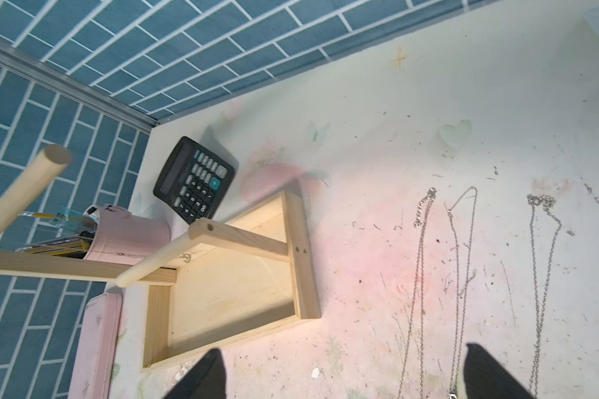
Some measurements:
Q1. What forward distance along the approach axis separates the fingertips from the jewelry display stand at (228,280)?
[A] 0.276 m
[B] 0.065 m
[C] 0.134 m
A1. [A] 0.276 m

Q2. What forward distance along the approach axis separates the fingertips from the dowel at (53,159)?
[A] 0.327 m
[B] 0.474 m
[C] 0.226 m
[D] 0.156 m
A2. [D] 0.156 m

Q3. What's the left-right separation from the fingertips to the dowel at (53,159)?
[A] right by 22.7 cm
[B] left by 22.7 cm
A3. [B] left by 22.7 cm

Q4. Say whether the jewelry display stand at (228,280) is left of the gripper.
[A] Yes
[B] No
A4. [A] Yes

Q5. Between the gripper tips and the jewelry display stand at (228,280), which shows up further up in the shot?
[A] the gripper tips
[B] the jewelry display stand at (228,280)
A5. [B] the jewelry display stand at (228,280)

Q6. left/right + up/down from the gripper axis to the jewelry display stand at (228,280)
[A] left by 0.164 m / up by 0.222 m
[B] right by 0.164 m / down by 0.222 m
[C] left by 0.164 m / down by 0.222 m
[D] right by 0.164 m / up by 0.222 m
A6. [C] left by 0.164 m / down by 0.222 m

